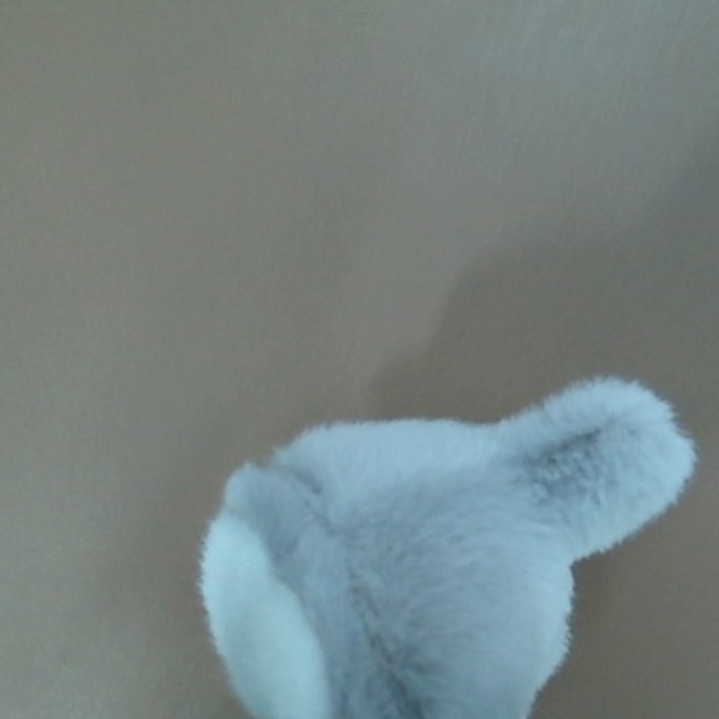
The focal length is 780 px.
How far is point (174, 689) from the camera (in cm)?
27.0
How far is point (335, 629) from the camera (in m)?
0.113
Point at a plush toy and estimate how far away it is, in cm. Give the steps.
Location: (387, 585)
Endpoints: (228, 486), (545, 682)
Size in the image = sqrt((545 - 228)^2 + (682 - 486)^2) = 373 px
Real size ≈ 6.0 cm
Depth = focal length * real size / size in the image = 780 * 6.0 / 373 = 12.5 cm
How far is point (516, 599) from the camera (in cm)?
12.1
